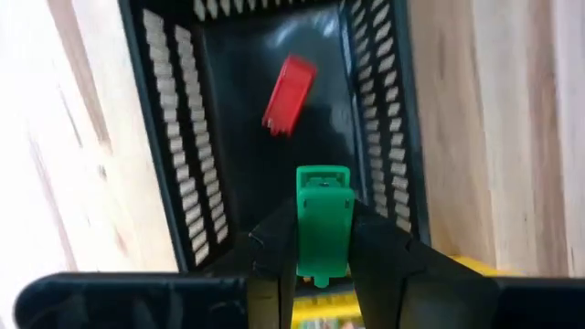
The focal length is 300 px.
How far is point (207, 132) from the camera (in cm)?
16.5
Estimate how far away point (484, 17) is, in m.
0.167
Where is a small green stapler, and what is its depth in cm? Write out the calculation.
Position in the image: (324, 215)
Opposite edges: (297, 226), (351, 226)
Span in pixels = 351 - 297 = 54 px
True span ~ 1.6 cm
Distance = focal length * true span / span in pixels = 300 * 1.6 / 54 = 8.9 cm
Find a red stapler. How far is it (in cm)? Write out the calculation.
Position in the image: (288, 94)
Opposite edges: (272, 90), (305, 103)
Span in pixels = sqrt((305 - 272)**2 + (103 - 90)**2) = 35 px
True span ~ 1.8 cm
Distance = focal length * true span / span in pixels = 300 * 1.8 / 35 = 15.4 cm
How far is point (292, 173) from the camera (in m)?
0.178
